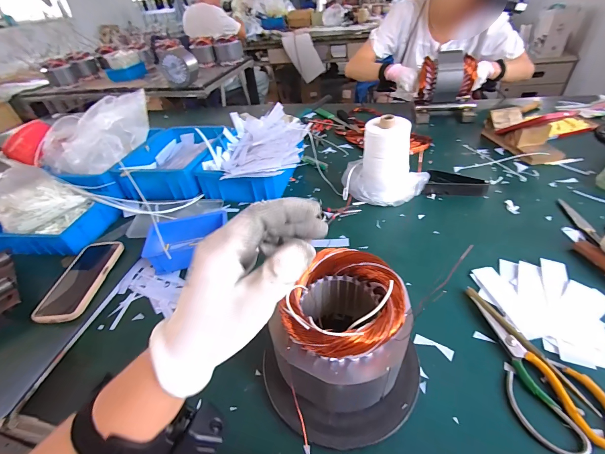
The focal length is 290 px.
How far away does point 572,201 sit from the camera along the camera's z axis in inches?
23.19

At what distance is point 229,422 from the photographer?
0.350 metres

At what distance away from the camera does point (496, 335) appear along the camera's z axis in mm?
390

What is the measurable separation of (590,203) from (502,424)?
19.77 inches

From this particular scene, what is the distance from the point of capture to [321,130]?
1.000 meters

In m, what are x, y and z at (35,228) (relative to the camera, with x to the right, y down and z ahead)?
(-0.559, 0.004, 0.610)

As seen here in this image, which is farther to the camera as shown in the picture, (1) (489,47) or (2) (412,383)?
(1) (489,47)

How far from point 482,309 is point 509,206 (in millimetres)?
292

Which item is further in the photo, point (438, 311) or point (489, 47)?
point (489, 47)

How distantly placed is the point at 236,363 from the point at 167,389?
206mm

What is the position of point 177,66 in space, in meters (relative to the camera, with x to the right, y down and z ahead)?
(-0.581, -0.748, 1.361)

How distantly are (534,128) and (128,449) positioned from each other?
96.1cm

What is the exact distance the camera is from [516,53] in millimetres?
1048

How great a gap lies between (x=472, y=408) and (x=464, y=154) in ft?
2.147

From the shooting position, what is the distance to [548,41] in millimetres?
1951

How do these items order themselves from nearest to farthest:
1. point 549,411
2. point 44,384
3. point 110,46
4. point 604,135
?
point 549,411
point 44,384
point 604,135
point 110,46

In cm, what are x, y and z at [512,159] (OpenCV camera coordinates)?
(52.9, -17.1, 73.3)

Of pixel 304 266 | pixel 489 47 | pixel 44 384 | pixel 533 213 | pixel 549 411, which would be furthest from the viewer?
pixel 489 47

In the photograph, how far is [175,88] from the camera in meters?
1.380

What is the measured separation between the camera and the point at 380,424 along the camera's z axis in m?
0.320

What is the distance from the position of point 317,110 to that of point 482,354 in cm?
96.1

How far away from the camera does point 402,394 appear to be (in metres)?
0.342

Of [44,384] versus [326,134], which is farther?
[326,134]
